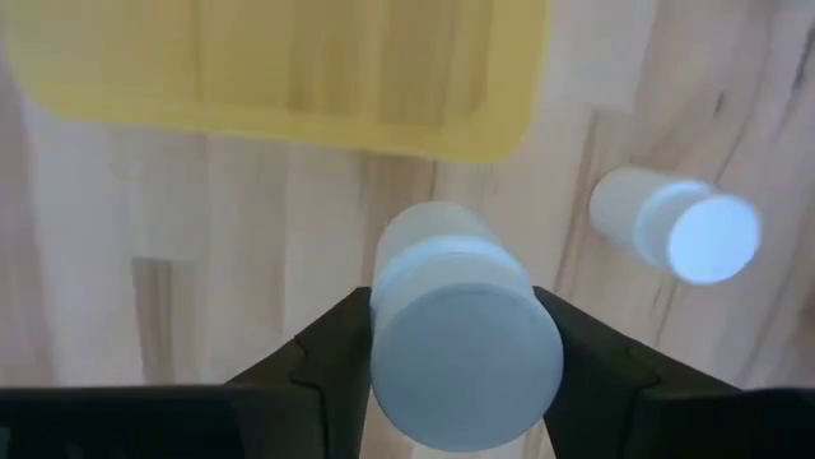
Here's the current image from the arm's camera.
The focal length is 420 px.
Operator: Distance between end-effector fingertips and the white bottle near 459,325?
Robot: 3.2 centimeters
